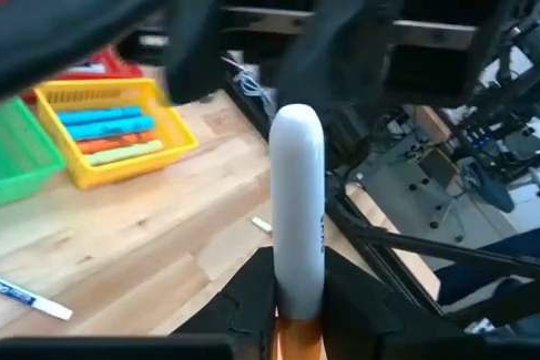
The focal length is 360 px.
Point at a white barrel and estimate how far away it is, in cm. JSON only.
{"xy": [297, 189], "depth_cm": 7.1}
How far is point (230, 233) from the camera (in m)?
0.481
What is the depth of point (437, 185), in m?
3.550
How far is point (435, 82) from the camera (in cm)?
16.8
